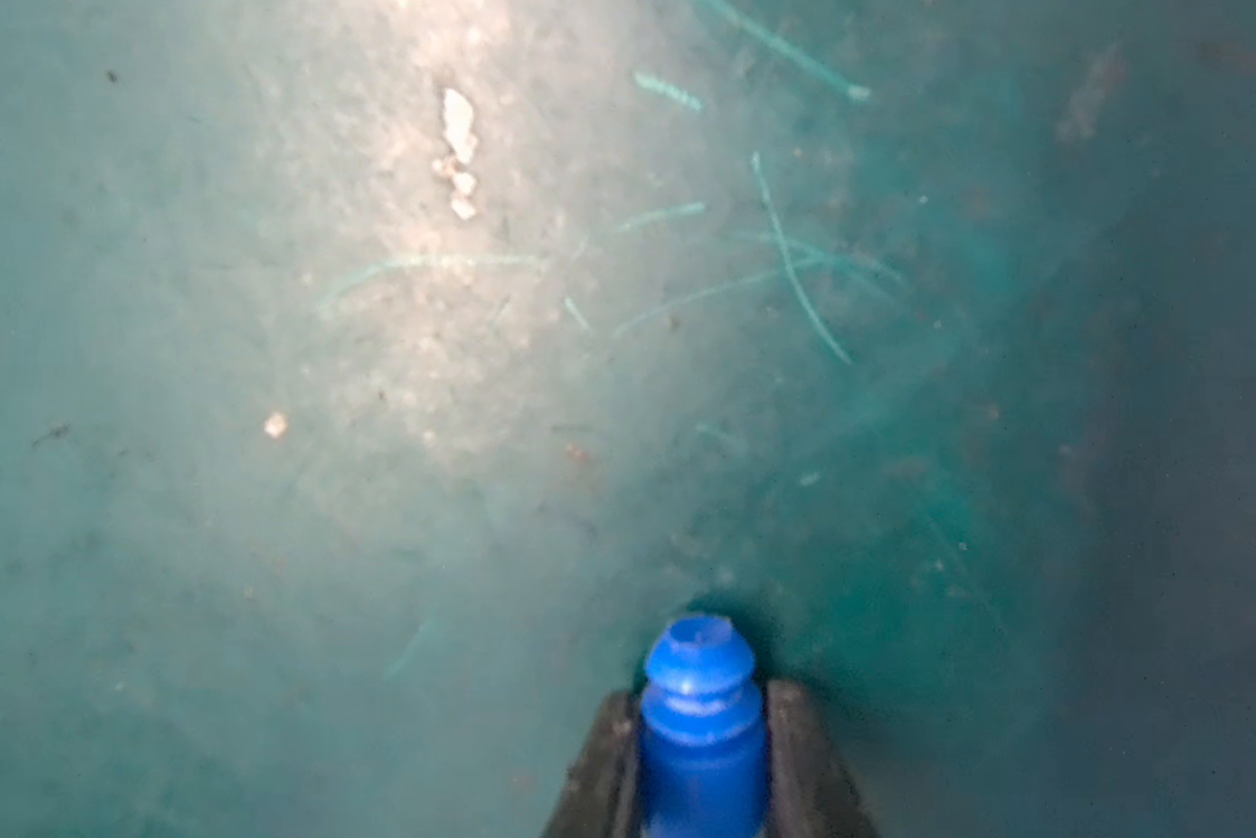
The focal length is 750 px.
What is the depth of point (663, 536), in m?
0.094
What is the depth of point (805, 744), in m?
0.087
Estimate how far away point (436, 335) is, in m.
0.093
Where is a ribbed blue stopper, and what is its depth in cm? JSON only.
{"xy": [701, 772], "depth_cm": 8.5}
